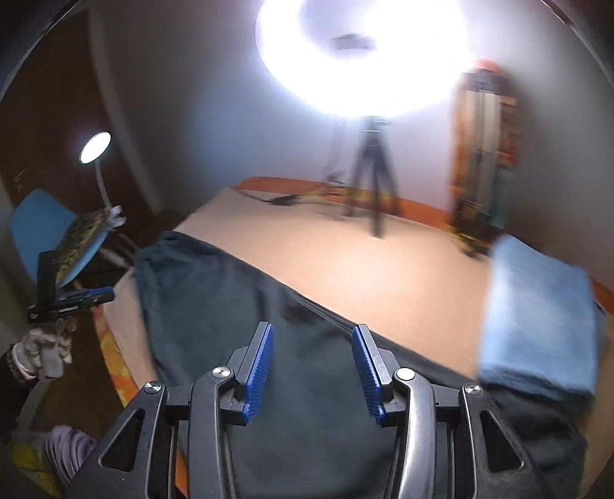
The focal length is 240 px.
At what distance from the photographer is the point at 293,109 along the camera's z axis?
1.594 ft

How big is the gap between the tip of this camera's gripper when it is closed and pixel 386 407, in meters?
0.071

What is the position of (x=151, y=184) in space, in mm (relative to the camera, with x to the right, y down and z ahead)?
(-1238, -633, 1476)

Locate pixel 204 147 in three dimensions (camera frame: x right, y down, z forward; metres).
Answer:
(-0.419, -0.468, 0.793)

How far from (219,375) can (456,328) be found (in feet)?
1.004

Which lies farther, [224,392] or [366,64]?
[366,64]

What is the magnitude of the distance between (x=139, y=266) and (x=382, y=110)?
618mm

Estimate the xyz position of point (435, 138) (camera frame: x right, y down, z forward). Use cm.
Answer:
(24.4, -24.6, 36.6)

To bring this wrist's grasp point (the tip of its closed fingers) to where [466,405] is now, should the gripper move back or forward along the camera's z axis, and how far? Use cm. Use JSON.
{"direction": "back", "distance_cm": 7.6}

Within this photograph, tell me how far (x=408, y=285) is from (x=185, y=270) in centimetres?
41.8

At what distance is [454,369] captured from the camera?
0.234m

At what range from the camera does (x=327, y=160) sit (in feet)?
1.788

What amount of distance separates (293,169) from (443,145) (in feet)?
1.326

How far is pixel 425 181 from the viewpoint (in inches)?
17.52

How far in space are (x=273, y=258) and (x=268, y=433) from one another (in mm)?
289

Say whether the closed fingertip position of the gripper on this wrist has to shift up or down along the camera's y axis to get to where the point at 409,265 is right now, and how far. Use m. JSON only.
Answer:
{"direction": "up", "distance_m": 0.037}

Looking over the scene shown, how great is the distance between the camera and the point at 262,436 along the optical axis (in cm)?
20.6

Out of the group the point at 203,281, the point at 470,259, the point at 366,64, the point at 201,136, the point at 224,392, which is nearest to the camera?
the point at 224,392

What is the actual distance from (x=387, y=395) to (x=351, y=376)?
0.199 meters

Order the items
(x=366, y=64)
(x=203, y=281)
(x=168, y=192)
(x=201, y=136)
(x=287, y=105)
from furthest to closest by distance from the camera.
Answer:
(x=168, y=192)
(x=201, y=136)
(x=287, y=105)
(x=203, y=281)
(x=366, y=64)

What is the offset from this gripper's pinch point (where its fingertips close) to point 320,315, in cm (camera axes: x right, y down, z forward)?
(1.3, 3.1, 18.4)

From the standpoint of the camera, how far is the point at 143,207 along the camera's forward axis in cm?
158.7

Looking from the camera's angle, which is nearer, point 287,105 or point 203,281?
point 203,281

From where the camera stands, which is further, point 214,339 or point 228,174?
point 228,174

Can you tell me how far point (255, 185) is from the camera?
2.160 feet

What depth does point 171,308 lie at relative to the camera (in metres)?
0.373

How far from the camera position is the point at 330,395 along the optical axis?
0.236 metres
